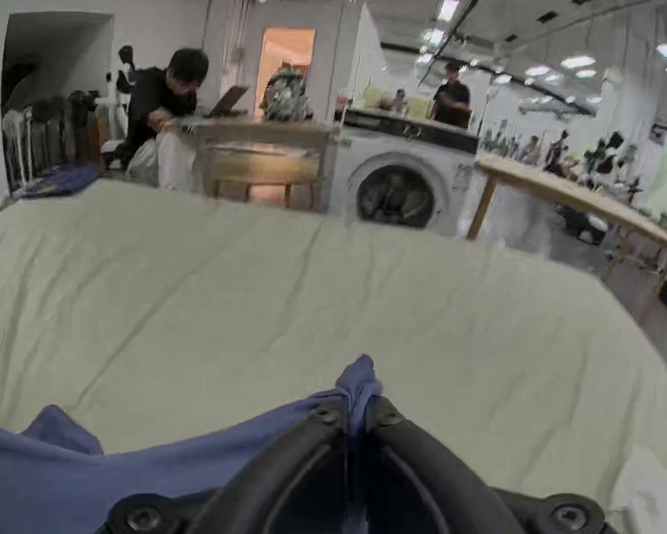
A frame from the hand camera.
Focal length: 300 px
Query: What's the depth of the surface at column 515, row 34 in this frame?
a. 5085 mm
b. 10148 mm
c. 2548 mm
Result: a
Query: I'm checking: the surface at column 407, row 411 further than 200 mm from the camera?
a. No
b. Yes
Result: b
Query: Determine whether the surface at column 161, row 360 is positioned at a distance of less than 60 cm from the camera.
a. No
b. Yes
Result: b
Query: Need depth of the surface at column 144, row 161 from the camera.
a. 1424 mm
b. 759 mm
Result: a
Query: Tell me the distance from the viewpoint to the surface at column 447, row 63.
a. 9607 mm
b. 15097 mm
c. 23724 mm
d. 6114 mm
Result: d
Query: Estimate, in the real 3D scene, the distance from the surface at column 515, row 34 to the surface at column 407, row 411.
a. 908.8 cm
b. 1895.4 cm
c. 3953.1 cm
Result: a
